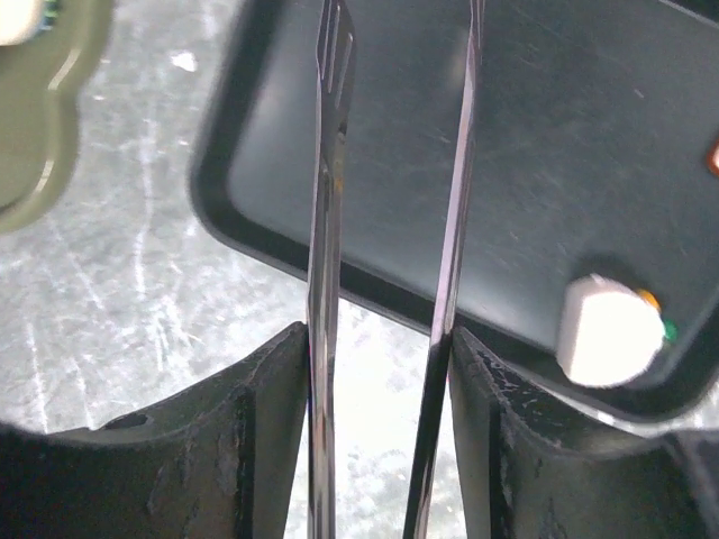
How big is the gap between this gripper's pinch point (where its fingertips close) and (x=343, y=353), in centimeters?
19.3

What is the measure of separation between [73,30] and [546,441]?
34.6 cm

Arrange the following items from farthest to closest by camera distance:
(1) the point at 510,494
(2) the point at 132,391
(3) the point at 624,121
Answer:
(2) the point at 132,391, (3) the point at 624,121, (1) the point at 510,494

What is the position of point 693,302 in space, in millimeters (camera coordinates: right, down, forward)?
(210, 21, 286)

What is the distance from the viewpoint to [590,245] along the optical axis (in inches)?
11.38

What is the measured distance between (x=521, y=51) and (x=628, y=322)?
0.545ft

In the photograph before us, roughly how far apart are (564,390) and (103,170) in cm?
33.0

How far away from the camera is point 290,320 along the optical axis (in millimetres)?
338

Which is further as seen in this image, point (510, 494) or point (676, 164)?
point (676, 164)

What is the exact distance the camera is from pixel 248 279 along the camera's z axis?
0.335m

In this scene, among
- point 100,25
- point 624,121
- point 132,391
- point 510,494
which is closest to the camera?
point 510,494

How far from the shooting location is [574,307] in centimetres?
28.0

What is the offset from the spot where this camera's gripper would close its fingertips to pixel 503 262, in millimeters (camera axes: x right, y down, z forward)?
(85, -23, 152)

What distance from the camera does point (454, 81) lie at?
279 mm

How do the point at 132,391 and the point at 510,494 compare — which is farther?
the point at 132,391

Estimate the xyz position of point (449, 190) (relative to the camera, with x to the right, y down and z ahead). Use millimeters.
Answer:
(56, -49, 295)

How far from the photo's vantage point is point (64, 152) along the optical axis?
32.7 centimetres

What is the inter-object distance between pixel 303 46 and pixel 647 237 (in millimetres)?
237

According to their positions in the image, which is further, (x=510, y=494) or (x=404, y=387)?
(x=404, y=387)

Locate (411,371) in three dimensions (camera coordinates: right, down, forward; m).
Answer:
(0.037, 0.070, 0.332)

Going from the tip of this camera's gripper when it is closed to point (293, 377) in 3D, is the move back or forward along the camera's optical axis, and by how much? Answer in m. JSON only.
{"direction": "back", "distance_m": 0.028}

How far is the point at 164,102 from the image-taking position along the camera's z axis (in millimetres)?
314

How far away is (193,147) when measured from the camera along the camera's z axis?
318 millimetres

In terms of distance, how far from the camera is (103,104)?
321 mm

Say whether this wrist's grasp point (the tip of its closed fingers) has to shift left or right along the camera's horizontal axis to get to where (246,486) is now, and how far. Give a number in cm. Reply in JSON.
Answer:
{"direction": "left", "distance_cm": 2.6}

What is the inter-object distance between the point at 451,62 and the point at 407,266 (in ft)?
0.411
